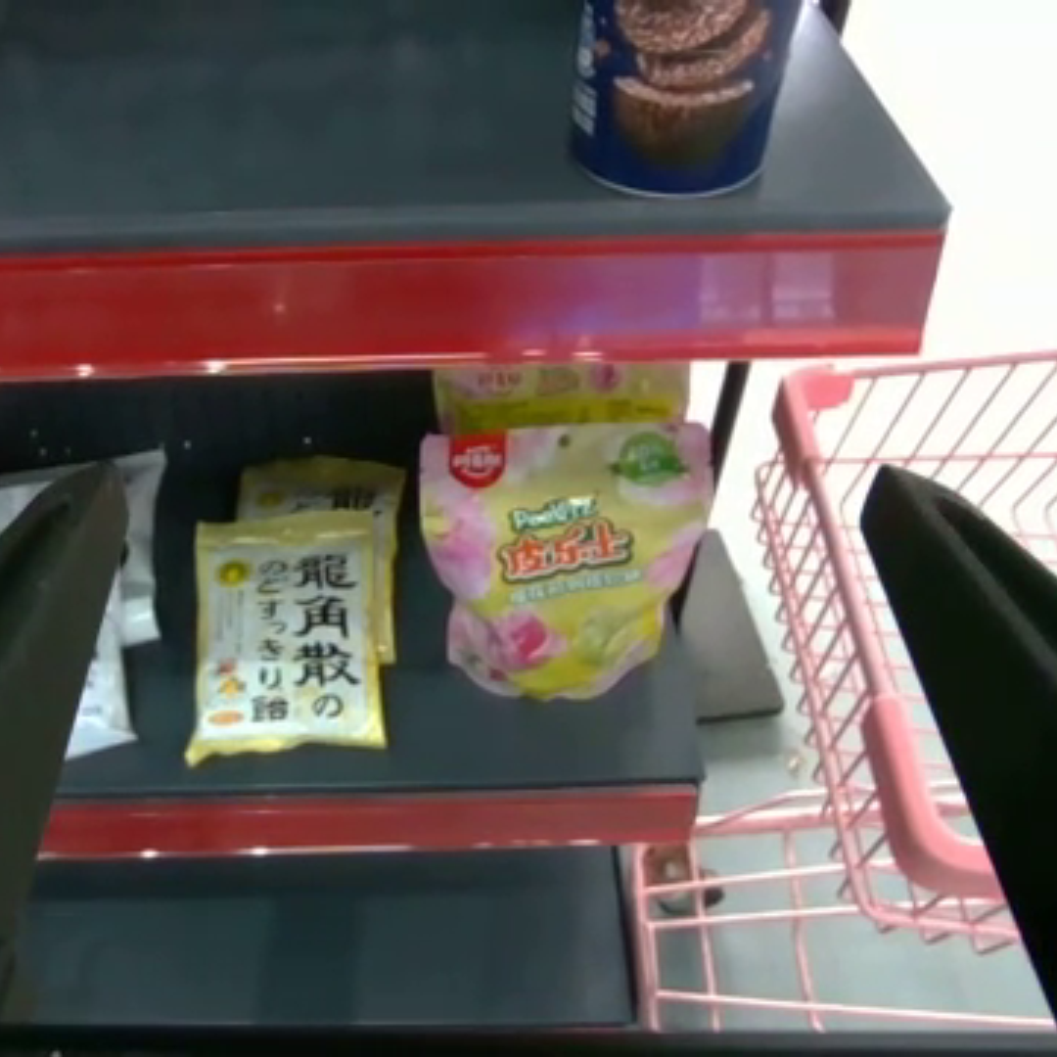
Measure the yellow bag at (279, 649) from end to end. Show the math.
Real size ≈ 17.3 cm
Edges: (271, 517), (286, 746)
Size in pixels = √((286 − 271)² + (746 − 517)²) = 229 px
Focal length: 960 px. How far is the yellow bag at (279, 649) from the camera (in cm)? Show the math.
Depth = focal length × real size / size in pixels = 960 × 17.3 / 229 = 72.5 cm
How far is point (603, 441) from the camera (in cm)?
58.3
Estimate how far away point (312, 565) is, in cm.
71.0
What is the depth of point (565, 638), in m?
0.65
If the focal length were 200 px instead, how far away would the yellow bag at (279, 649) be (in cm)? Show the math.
Depth = focal length × real size / size in pixels = 200 × 17.3 / 229 = 15.1 cm
